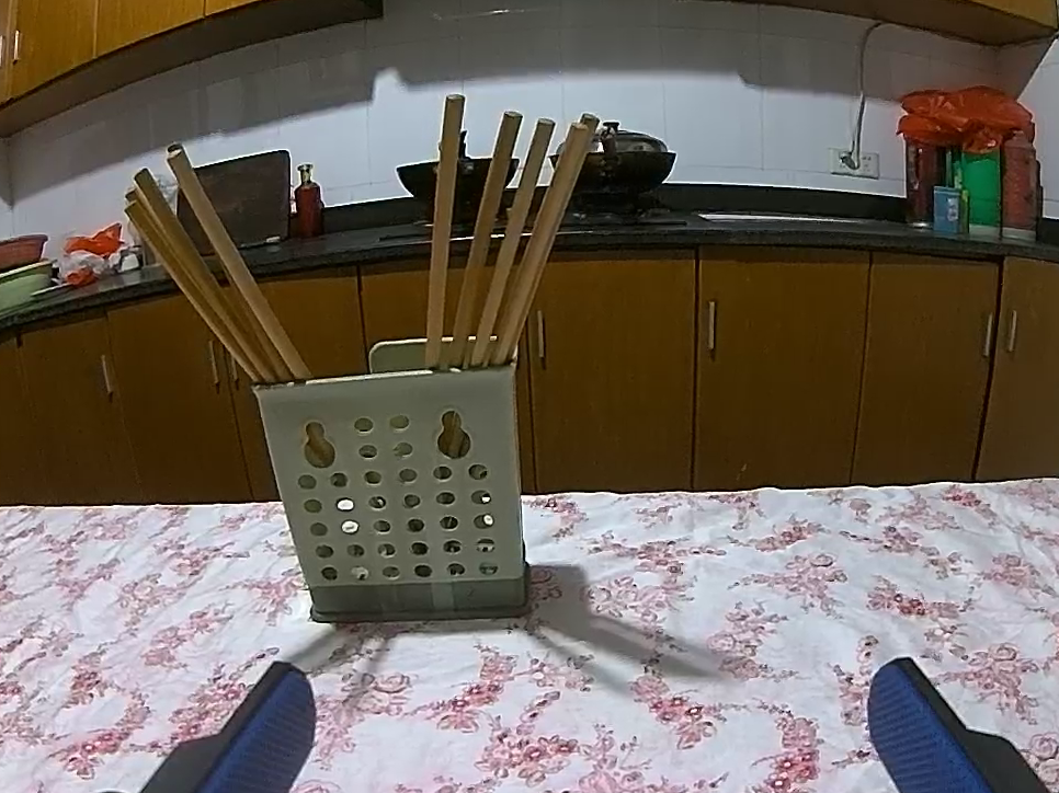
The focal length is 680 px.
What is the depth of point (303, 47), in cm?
166.5
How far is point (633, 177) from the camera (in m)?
1.56
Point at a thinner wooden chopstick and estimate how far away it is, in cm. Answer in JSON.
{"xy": [576, 147], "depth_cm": 24.4}
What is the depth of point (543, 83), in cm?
176.0
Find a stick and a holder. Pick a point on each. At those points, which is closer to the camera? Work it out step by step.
Stick: pixel (271, 334), depth ≈ 28.9 cm
Holder: pixel (406, 527), depth ≈ 35.0 cm
Comparison: 28.9 < 35.0
Closer: stick
